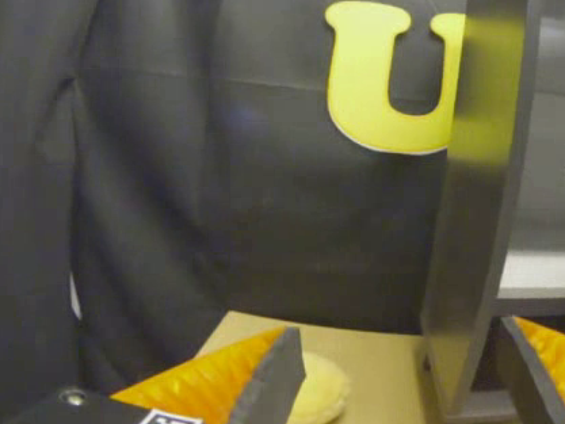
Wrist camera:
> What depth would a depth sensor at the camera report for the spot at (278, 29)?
82.1 centimeters.
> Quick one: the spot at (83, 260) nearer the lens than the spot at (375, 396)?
Nope.
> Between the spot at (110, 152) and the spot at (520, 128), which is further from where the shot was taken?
The spot at (110, 152).
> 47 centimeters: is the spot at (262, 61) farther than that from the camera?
Yep.
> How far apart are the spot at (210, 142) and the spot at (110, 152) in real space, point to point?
23.5 centimeters.
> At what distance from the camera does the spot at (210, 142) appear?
89.3 centimeters.
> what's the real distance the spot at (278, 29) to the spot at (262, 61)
8.5 centimeters.
